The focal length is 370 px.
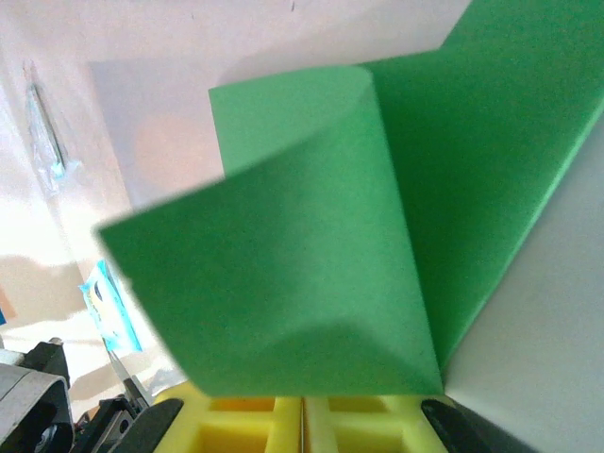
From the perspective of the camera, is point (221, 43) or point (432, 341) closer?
point (432, 341)

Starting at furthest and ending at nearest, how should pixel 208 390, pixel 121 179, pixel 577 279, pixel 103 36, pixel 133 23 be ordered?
pixel 121 179 > pixel 103 36 > pixel 133 23 > pixel 208 390 > pixel 577 279

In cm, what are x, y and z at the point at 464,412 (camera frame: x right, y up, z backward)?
(2.8, -3.2, -6.2)

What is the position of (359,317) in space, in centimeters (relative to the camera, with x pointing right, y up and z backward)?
(1.0, -1.5, -6.0)

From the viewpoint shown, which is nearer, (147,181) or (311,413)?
(311,413)

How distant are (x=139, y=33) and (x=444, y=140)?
114mm

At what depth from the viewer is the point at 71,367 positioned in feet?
2.252

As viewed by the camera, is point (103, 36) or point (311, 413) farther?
point (103, 36)

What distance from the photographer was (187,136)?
0.380 ft

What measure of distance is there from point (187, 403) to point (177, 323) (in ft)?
0.047

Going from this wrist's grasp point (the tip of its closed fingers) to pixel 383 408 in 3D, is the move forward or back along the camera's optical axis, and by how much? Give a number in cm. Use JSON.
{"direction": "back", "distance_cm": 2.8}

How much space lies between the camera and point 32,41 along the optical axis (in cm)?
29.3

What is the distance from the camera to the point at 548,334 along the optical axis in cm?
4.7

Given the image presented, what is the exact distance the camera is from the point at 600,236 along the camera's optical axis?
4.0 cm

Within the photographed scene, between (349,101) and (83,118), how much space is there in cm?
23.1

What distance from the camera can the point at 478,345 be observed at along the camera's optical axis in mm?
56

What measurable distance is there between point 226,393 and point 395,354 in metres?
0.033

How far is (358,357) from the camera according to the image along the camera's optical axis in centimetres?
6.3

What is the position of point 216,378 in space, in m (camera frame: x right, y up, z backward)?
(-0.016, -0.028, -0.069)

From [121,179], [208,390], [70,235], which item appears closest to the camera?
[208,390]

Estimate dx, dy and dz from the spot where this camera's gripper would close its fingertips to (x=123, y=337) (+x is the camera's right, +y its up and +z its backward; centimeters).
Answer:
(-17.9, -7.8, -27.5)

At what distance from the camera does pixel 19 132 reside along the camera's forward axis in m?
0.624

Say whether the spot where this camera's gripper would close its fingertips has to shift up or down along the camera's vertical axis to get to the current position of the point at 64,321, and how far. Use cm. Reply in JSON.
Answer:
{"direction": "down", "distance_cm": 14.1}

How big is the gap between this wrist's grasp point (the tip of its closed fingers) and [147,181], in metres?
0.111

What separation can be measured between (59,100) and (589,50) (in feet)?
1.085

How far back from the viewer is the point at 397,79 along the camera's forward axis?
0.167ft
